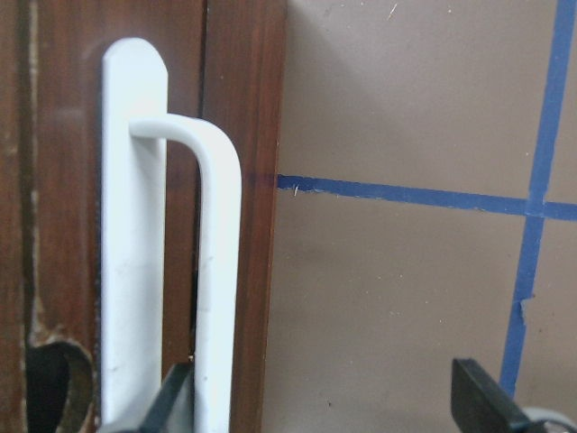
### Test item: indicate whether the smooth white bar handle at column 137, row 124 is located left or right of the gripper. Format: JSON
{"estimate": "left"}

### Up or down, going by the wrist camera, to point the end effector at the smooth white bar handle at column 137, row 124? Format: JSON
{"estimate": "up"}

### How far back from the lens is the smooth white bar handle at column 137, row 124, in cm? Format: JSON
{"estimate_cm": 12.2}

